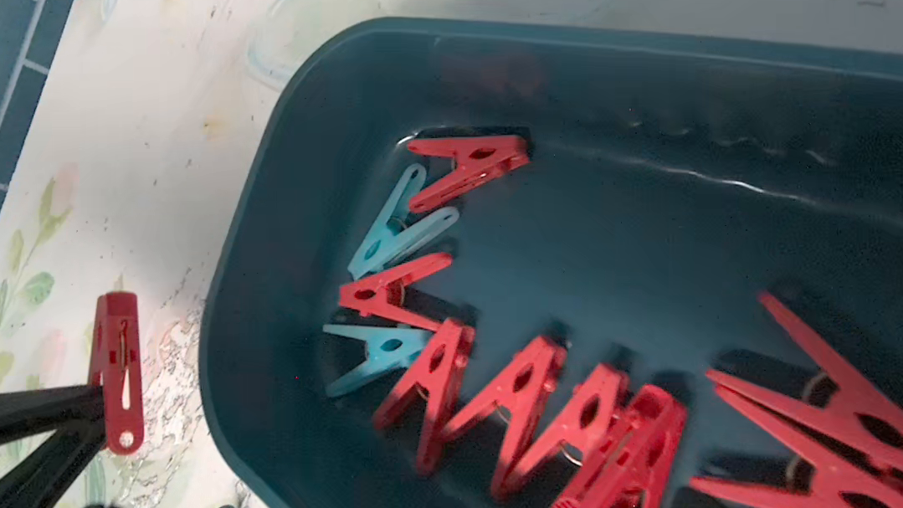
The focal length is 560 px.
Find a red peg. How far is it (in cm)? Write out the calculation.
Position in the image: (433, 378)
Opposite edges: (395, 385), (455, 402)
Span in the image = sqrt((455 - 395)^2 + (402 - 385)^2) = 62 px
True span ≈ 2.5 cm
Distance from the camera = focal length * true span / span in the image = 560 * 2.5 / 62 = 22.6 cm
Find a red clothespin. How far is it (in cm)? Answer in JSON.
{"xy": [483, 155], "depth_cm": 24.4}
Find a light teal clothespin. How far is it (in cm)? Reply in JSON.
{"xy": [393, 242], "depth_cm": 25.4}
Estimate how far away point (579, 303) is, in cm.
21.1
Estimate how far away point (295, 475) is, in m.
0.209
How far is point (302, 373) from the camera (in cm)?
26.2
